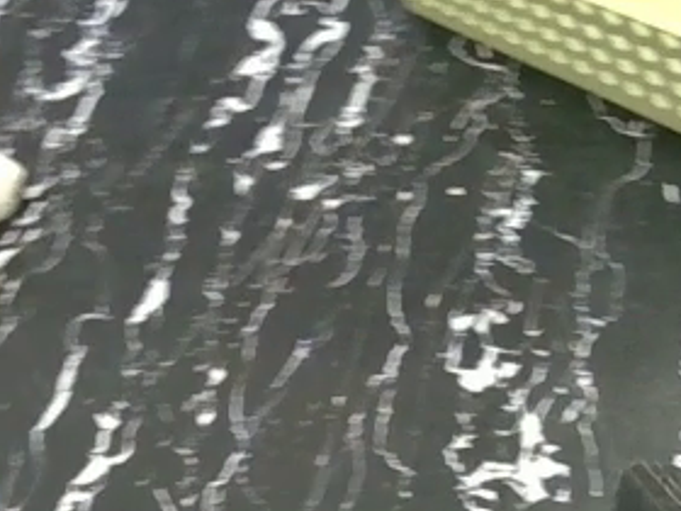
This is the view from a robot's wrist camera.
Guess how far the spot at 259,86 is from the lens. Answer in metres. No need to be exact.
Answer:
0.61
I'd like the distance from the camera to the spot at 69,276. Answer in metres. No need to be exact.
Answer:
0.59
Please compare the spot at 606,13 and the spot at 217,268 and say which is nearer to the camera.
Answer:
spot at 606,13
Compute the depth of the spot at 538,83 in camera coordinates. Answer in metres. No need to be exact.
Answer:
0.53
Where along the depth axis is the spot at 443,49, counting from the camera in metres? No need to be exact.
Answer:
0.57
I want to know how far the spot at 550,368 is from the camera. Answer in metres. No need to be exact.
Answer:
0.44
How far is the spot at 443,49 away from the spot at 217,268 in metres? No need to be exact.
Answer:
0.17
